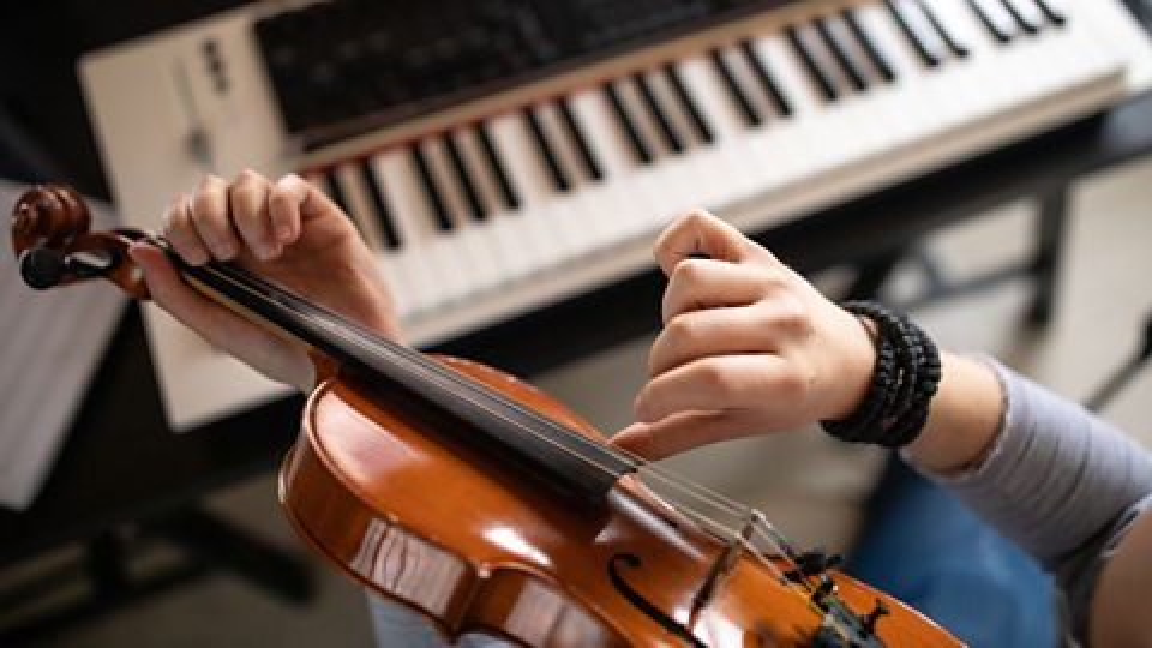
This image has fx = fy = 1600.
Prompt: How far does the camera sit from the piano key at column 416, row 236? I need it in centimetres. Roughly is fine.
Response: 115 centimetres

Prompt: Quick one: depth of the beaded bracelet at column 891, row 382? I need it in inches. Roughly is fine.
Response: 35 inches

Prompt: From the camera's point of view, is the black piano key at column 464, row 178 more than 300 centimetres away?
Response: No

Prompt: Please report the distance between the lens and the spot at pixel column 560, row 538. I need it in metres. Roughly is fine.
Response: 0.84 metres

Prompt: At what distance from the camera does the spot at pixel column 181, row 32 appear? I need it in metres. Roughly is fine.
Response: 1.23 metres

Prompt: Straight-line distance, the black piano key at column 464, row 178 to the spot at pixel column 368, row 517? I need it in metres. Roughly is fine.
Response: 0.42 metres

